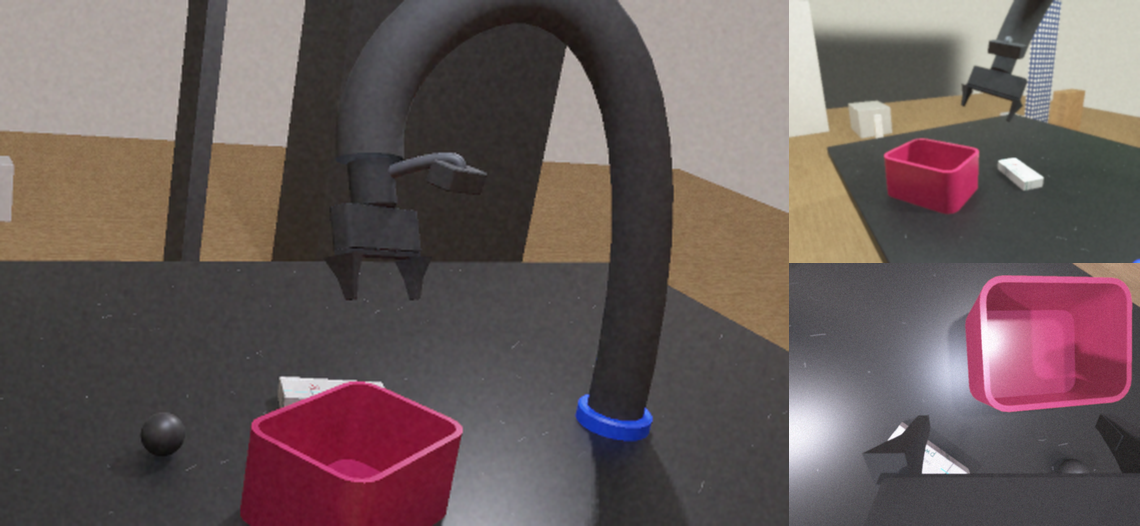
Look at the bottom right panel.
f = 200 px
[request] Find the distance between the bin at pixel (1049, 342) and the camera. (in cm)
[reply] 31
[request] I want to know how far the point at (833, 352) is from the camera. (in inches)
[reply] 10
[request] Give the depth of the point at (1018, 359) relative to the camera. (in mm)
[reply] 302
